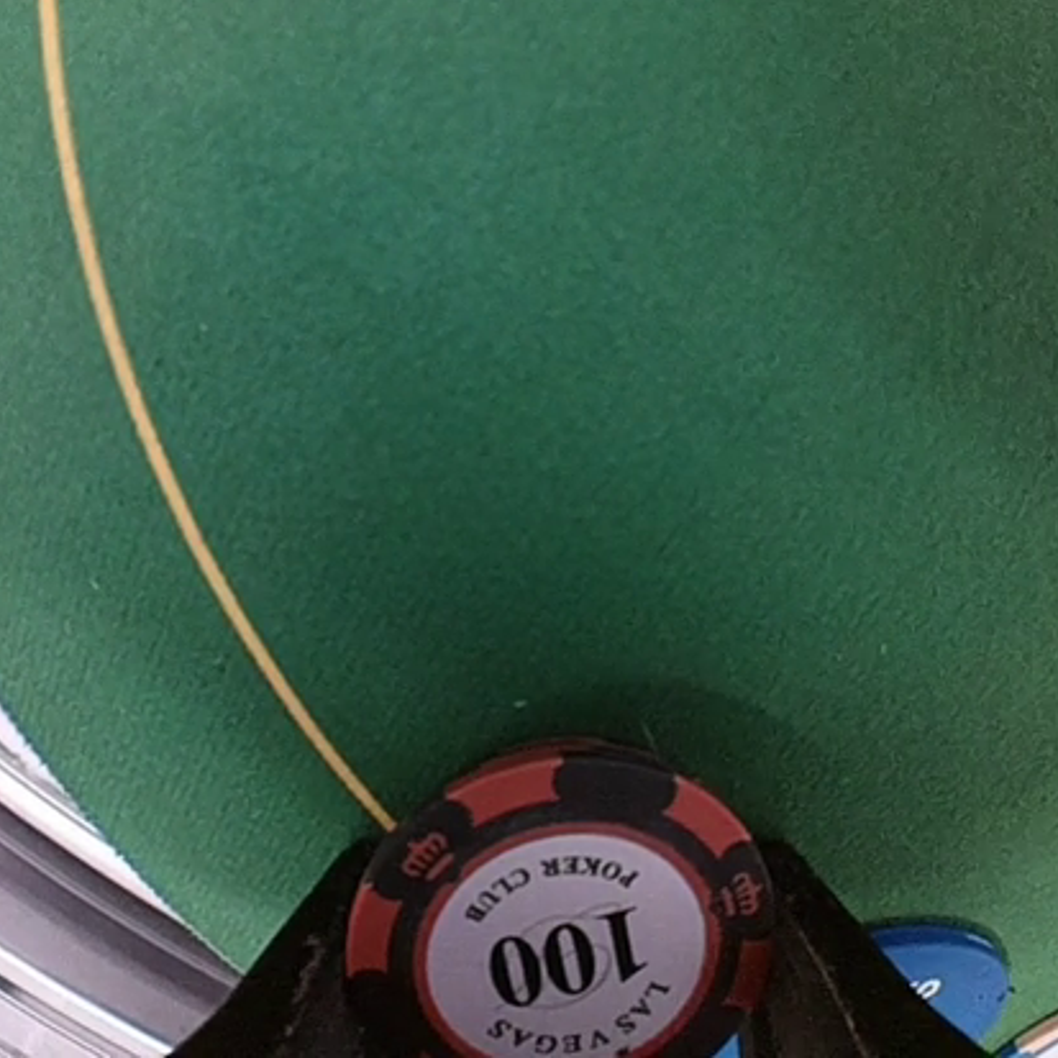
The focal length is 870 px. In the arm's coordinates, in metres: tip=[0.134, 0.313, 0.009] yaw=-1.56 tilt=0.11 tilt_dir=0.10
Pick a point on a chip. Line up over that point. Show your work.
Chip: at (577, 903)
Going straight down, the gripper lands at: (566, 885)
Offset right in the image: about 0.001 m
Offset up in the image: about 0.018 m (measured in the arm's xy plane; from this camera angle, the point appears below the landing spot)
Image right, in the arm's axes = (cos(yaw), sin(yaw)) = (cos(-1.56), sin(-1.56)) = (0.011, -1.000)
Image up, in the arm's axes = (-sin(yaw), cos(yaw)) = (1.000, 0.011)
Move = offset right * image right + offset up * image up = 0.001 * (0.011, -1.000) + 0.018 * (1.000, 0.011) = (0.018, -0.001) m
Goal = tip + move = (0.134, 0.313) + (0.018, -0.001) = (0.152, 0.312) m
Length of the move = sqrt(0.018^2 + (-0.001)^2) = 0.018 m
Lined up before the move (within 0.02 m)? 0.018 < 0.02, so yes
